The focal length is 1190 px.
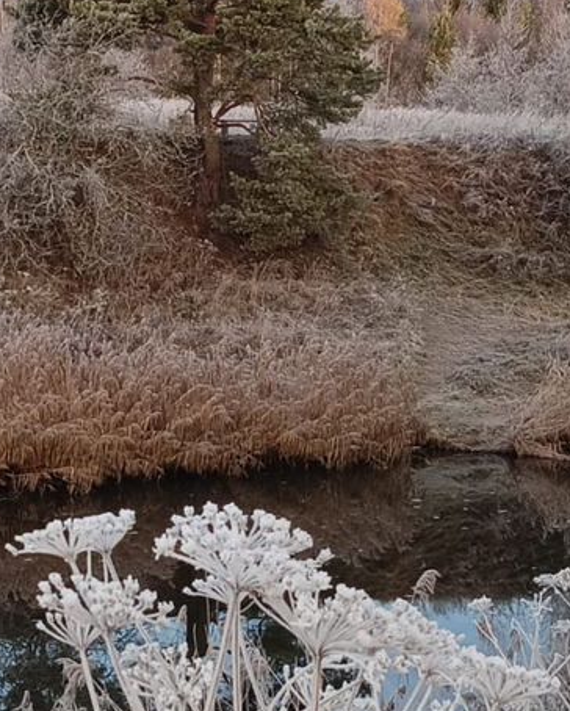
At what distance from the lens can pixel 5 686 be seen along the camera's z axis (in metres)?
6.55

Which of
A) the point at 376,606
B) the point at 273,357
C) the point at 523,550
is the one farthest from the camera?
the point at 273,357

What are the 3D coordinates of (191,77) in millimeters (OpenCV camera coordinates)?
(-1247, -3719, 15796)

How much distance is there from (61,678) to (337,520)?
3.53m

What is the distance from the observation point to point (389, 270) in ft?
55.9

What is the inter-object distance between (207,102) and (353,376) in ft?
20.2

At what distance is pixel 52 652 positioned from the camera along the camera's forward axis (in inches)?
280

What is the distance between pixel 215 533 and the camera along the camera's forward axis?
4.16ft

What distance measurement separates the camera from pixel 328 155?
58.1 feet

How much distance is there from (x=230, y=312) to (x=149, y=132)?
11.8ft

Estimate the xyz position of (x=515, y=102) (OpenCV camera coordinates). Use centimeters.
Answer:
(502, -549, 2564)

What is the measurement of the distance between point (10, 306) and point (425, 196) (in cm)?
822

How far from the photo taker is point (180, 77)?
15.8 m

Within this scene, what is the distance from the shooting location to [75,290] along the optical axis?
48.1 feet

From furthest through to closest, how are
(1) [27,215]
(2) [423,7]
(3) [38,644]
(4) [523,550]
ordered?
(2) [423,7], (1) [27,215], (4) [523,550], (3) [38,644]

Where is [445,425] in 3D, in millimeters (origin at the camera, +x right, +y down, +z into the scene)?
(1634, 706, 12158)

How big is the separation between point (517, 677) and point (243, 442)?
9138 millimetres

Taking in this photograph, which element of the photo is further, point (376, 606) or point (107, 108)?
point (107, 108)

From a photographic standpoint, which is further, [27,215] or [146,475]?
[27,215]

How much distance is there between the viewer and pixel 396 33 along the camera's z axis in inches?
1541

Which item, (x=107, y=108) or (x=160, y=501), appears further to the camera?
(x=107, y=108)

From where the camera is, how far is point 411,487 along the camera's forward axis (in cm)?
1071

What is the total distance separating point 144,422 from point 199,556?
8788mm
